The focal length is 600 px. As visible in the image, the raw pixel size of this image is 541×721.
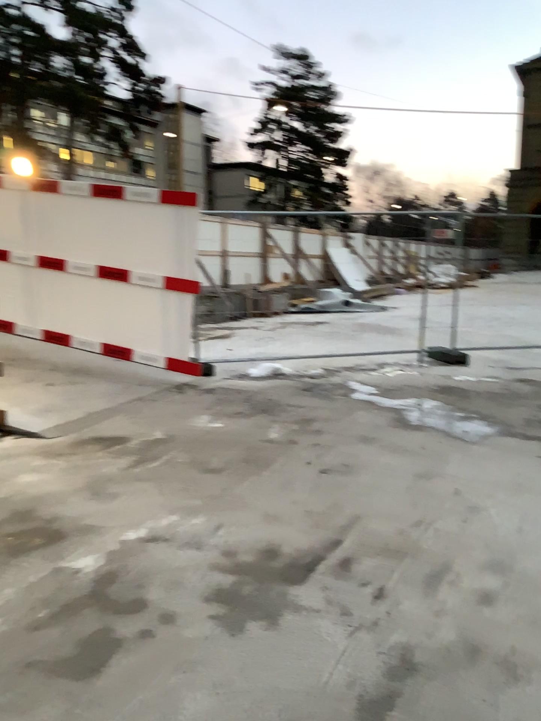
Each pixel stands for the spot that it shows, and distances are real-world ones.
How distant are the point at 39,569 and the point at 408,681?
5.58 ft

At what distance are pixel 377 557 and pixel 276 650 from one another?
856 millimetres

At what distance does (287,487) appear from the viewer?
3775 mm

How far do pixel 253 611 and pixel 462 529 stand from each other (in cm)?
132

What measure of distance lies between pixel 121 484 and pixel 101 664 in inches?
66.7

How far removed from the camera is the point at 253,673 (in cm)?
211

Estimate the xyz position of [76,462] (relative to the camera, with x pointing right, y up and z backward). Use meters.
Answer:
(-1.35, -0.76, -4.17)

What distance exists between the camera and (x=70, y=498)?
3562mm

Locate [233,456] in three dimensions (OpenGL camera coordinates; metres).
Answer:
(-0.25, -0.74, -4.29)

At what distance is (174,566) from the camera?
282 centimetres

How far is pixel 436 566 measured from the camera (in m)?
2.84

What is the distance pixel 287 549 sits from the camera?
3002 mm

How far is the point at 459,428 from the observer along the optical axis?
4863 millimetres

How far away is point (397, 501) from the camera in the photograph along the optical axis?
3.55 meters

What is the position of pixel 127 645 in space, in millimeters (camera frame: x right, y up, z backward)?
(-537, -1102, -2254)

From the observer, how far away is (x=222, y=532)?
3.17 meters
